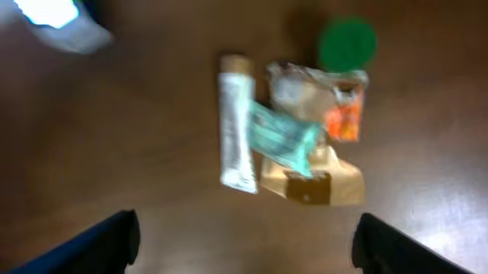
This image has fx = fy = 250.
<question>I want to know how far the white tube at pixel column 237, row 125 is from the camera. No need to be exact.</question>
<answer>376 millimeters</answer>
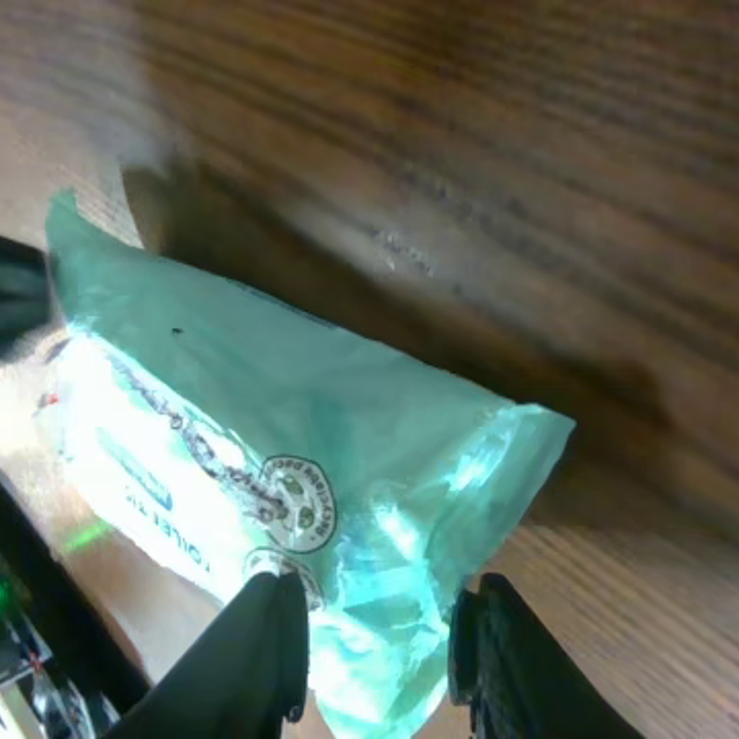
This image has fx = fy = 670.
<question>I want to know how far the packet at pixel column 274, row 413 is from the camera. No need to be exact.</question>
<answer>105 millimeters</answer>
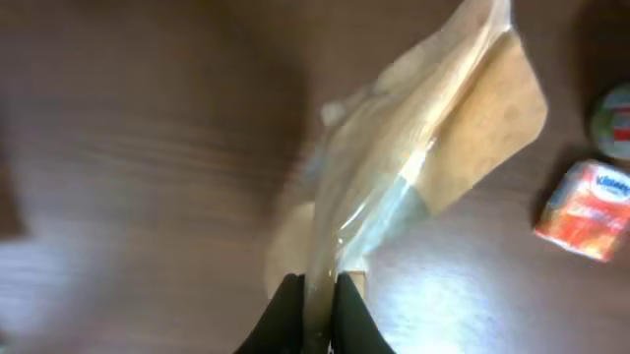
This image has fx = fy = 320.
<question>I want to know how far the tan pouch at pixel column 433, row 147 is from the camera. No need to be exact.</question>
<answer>285 millimeters</answer>
